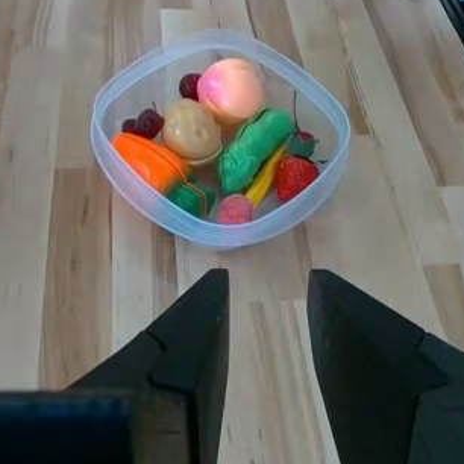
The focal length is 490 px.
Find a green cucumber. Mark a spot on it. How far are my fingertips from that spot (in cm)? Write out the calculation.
Where the fingertips would meet: at (278, 295), depth ≈ 11.0 cm
Green cucumber: at (257, 149), depth ≈ 36.0 cm
Ahead = object depth − fingertip depth = 36.0 − 11.0 = 25.0 cm
Right of the fingertips ≈ 0.7 cm
Down from the fingertips ≈ -6.3 cm
Distance = √(ahead² + right² + down²) = √(25.0² + 0.7² + (-6.3)²) = 25.8 cm
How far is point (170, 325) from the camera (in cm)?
7.7
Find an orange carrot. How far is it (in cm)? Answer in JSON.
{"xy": [147, 159], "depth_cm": 34.2}
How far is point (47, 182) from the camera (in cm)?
36.9
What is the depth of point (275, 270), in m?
0.355
